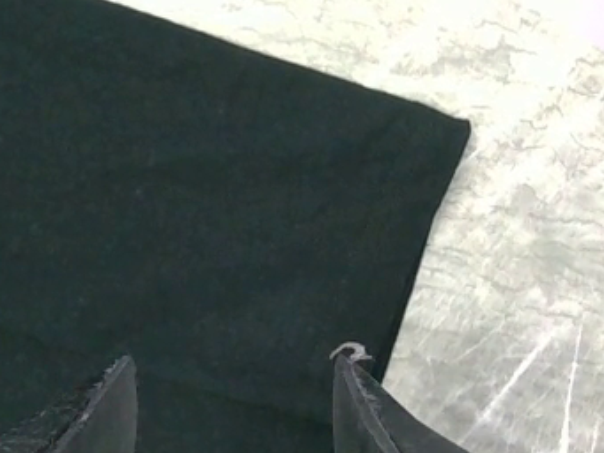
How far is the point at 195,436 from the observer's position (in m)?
0.241

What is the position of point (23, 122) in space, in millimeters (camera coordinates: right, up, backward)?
(-96, 36, -239)

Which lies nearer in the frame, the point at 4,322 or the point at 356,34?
the point at 4,322

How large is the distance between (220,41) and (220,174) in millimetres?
47

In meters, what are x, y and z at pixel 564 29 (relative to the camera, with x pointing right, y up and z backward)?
(0.096, 0.072, -0.269)

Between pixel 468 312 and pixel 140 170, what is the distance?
0.128 metres

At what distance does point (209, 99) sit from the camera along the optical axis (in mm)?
250

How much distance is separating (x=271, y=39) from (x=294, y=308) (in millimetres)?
96

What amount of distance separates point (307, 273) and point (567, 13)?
13.4 centimetres

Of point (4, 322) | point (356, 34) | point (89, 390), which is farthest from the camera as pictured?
point (356, 34)

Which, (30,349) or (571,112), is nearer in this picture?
(30,349)

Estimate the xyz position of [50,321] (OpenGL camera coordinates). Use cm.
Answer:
(-8.8, -3.3, -23.6)

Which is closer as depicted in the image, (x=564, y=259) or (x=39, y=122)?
(x=39, y=122)

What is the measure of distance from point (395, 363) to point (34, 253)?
0.134m

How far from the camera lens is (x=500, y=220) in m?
0.261

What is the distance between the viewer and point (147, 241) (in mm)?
243

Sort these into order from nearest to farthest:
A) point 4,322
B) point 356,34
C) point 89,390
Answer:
1. point 89,390
2. point 4,322
3. point 356,34

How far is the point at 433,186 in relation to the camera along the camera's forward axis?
258 mm

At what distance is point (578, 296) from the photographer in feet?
0.862

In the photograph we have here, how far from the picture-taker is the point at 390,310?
0.253 meters

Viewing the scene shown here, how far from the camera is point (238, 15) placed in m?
0.254

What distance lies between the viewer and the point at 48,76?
24.2 cm

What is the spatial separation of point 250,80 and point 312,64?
0.023 metres
